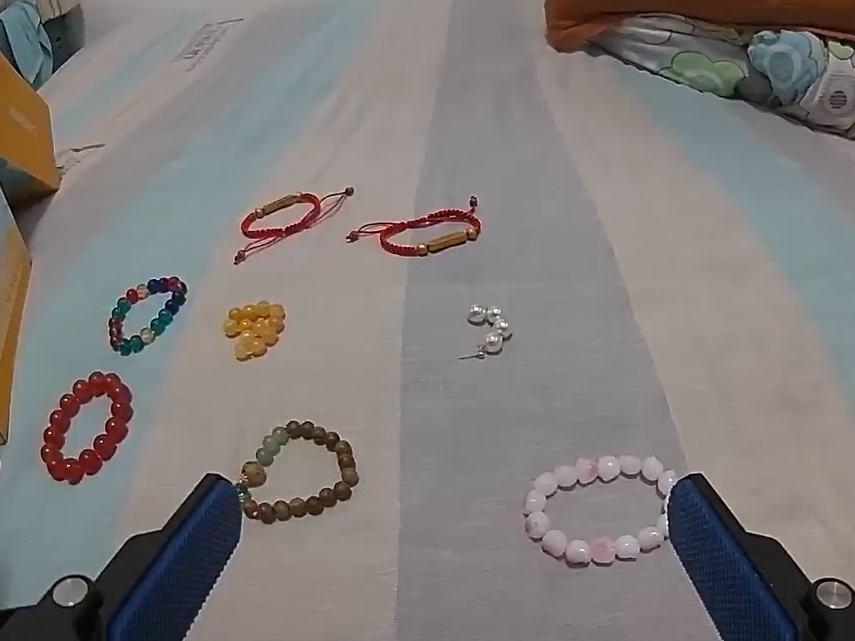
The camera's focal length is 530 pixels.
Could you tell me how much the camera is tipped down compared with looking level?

44 deg

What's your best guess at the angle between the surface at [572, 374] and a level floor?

0 deg

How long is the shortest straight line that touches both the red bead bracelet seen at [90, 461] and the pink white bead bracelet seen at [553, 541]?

22.6 cm

